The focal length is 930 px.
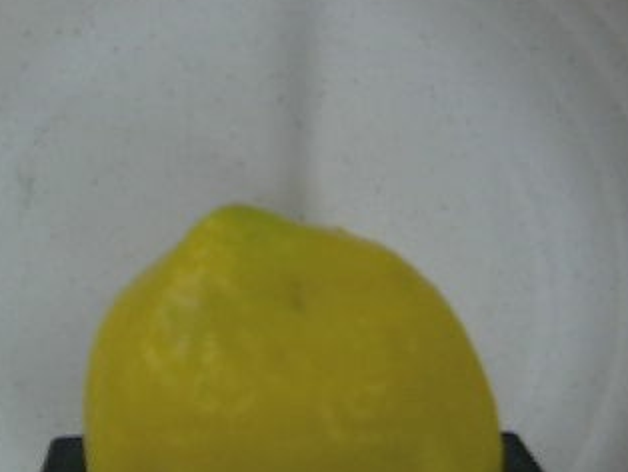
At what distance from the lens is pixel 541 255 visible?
187 millimetres

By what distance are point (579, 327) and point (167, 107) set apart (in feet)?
0.30

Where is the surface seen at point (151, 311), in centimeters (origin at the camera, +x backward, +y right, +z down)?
(-12.9, -2.3, 1.0)

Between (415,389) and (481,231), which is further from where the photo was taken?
(481,231)

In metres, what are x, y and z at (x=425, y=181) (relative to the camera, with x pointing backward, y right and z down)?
(-0.182, 0.021, -0.011)

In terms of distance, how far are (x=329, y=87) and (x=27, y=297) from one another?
72mm

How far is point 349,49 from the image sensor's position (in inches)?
6.87

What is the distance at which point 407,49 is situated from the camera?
0.17 meters

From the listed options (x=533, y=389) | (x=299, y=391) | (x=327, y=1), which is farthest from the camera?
(x=533, y=389)

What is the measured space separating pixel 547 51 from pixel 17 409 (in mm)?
124

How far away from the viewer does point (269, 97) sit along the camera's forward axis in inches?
6.91

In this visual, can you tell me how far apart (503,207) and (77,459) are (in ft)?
0.30

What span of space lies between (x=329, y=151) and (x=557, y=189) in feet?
0.14

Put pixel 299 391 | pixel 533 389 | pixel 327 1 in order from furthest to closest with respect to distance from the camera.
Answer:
pixel 533 389 → pixel 327 1 → pixel 299 391

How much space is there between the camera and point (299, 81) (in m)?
0.17

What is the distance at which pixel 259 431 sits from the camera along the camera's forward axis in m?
0.12

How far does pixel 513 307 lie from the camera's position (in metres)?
0.19

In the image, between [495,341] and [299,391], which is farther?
[495,341]

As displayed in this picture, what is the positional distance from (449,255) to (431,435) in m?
0.07

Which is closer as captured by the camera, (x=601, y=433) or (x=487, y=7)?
(x=487, y=7)

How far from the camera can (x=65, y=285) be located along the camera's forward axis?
0.18 metres

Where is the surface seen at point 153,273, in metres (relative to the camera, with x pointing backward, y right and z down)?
(-0.137, -0.024, 0.006)

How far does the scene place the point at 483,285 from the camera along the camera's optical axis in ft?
0.62
